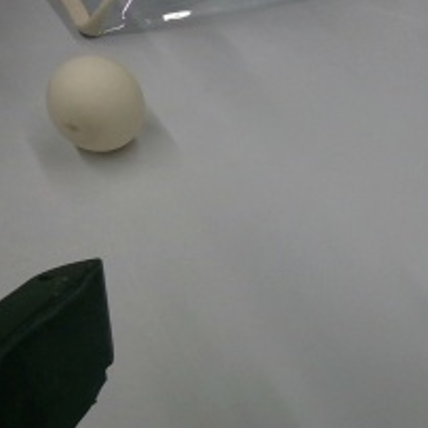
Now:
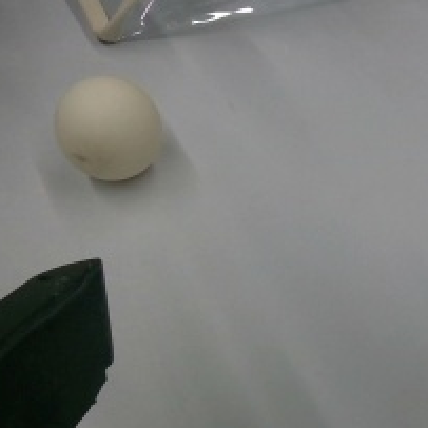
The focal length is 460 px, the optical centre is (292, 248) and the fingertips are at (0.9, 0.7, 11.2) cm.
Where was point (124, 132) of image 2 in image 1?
[111, 104]
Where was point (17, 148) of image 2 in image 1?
[9, 126]
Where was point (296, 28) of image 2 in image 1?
[264, 24]
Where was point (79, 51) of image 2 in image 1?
[62, 44]
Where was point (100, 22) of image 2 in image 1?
[81, 18]
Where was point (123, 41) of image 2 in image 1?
[104, 35]
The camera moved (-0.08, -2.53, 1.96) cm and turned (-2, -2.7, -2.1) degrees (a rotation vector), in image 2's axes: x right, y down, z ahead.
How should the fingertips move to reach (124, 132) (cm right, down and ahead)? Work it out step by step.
In image 1: (111, 104)
Lens distortion: small
With the camera's turn undone = (111, 104) rotated by (2, 2.7, 2.1) degrees = (139, 83)
Shift in y = 83 - 132 = -49 px
Pixels from centre = 83 - 248 = -165 px
Depth = (focal length · move down - pixels from centre · move ahead) / shift = (460 · (-2.53) - (-165) · 1.96) / (-49) = (-1163.8 - (-323.4)) / (-49) = -840.4 / (-49) = 17.2 cm
Right of the camera = (x - centre x) · depth / focal length = (124 - 292) · 17.2 / 460 = -6.3 cm
Down from the camera = (y - centre y) · depth / focal length = (132 - 248) · 17.2 / 460 = -4.3 cm
From the fingertips = (right, down, depth) - fingertips = (-6.3, -4.3, 17.2) - (0.9, 0.7, 11.2) = (-7.2, -5.0, 6.0) cm
Between the fingers? no
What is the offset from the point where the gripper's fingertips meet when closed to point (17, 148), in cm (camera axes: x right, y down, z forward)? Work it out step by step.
In image 1: (9, 126)
Lens distortion: small
With the camera's turn undone = (9, 126) rotated by (2, 2.7, 2.1) degrees = (40, 102)
Shift in y = 102 - 148 = -46 px
Pixels from centre = 102 - 248 = -146 px
Depth = (focal length · move down - pixels from centre · move ahead) / shift = (460 · (-2.53) - (-146) · 1.96) / (-46) = (-1163.8 - (-286.16)) / (-46) = -877.64 / (-46) = 19.1 cm
Right of the camera = (x - centre x) · depth / focal length = (17 - 292) · 19.1 / 460 = -11.4 cm
Down from the camera = (y - centre y) · depth / focal length = (148 - 248) · 19.1 / 460 = -4.2 cm
From the fingertips = (right, down, depth) - fingertips = (-11.4, -4.2, 19.1) - (0.9, 0.7, 11.2) = (-12.3, -4.9, 7.9) cm
Between the fingers? no
